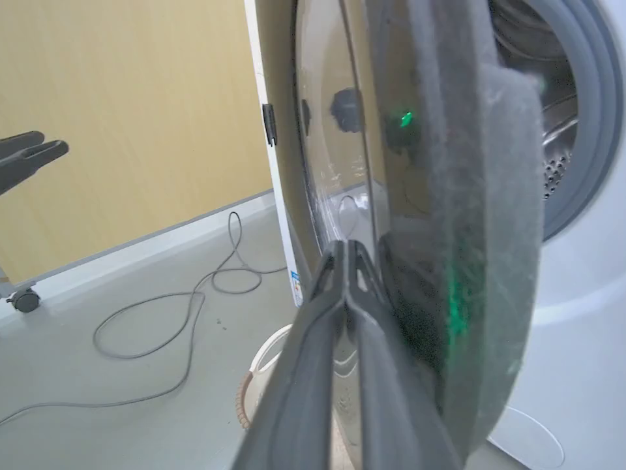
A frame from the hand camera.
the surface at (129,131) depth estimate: 91.7 centimeters
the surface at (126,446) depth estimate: 56.9 centimeters
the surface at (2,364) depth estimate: 76.4 centimeters
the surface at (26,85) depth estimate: 74.3 centimeters
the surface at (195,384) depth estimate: 66.5 centimeters
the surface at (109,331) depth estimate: 82.4 centimeters
